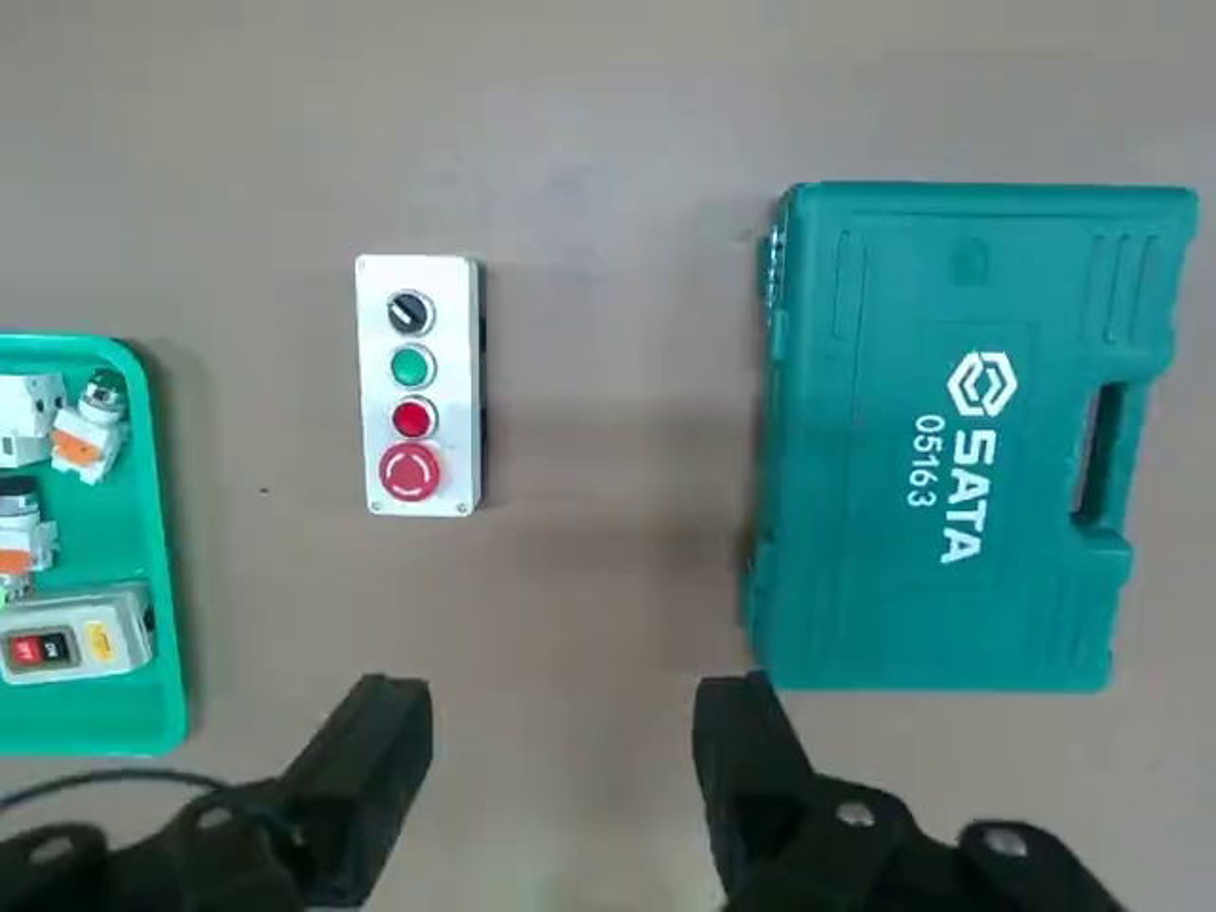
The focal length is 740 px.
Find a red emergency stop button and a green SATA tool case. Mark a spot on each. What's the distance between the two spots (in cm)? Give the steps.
Red emergency stop button: pixel (407, 464), depth ≈ 47.0 cm
Green SATA tool case: pixel (973, 337), depth ≈ 45.7 cm
Offset across the image ≈ 36.5 cm
Depth offset = 47.0 − 45.7 = 1.3 cm
Distance = √(offset across the image² + depth offset²) = √(36.5² + 1.3²) = 36.5 cm
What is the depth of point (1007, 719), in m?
0.606
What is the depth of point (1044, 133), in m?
0.496
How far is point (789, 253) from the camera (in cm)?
45.9
